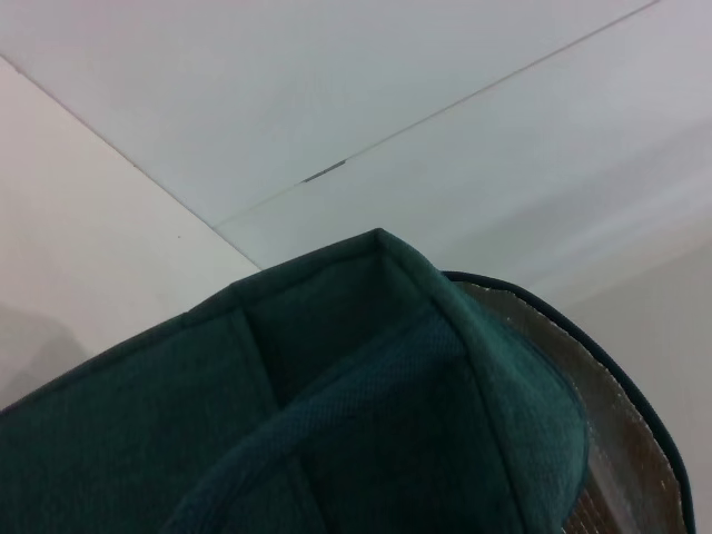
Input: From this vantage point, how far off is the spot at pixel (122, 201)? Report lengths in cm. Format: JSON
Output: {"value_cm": 48.1}
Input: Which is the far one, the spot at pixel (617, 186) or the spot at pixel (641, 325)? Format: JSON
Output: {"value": "spot at pixel (641, 325)"}
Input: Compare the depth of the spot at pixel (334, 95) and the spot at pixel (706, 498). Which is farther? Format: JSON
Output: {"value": "spot at pixel (706, 498)"}
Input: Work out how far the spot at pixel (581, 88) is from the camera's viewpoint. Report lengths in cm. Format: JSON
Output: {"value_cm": 66.3}
